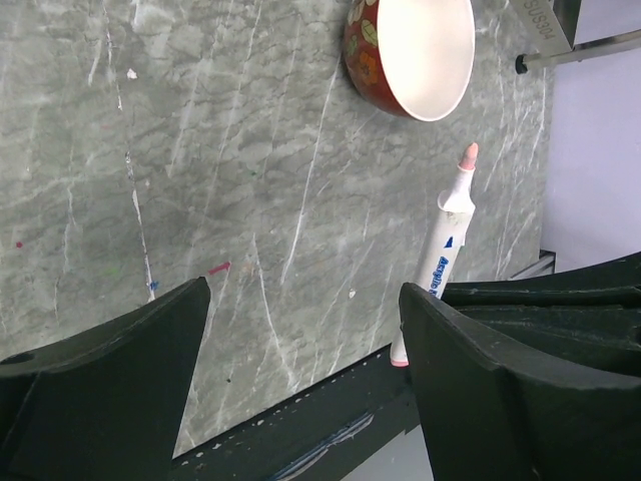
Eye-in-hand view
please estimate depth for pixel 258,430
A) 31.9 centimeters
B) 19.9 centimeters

A

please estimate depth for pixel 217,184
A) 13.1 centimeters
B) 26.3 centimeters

B

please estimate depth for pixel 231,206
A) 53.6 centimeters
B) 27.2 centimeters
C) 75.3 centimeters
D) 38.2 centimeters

B

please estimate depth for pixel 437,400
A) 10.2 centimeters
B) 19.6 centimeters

A

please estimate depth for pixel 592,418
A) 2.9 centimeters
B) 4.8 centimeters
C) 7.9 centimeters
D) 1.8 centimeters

B

